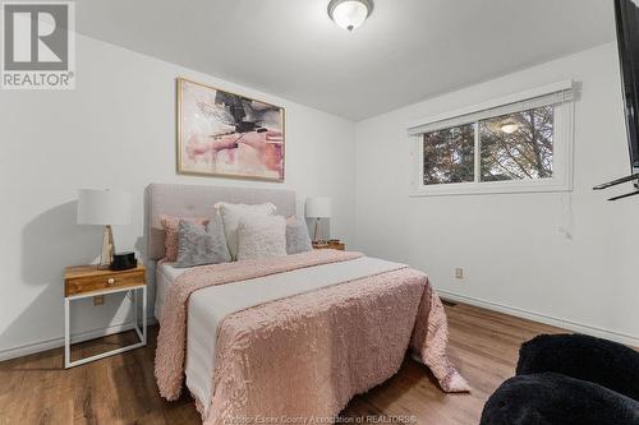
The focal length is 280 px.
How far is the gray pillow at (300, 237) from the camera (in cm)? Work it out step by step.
Edges: (295, 215), (295, 253)
True span: about 36.7 cm
Span in the image = 253 - 215 = 38 px
Depth = focal length * true span / span in the image = 280 * 36.7 / 38 = 270.4 cm
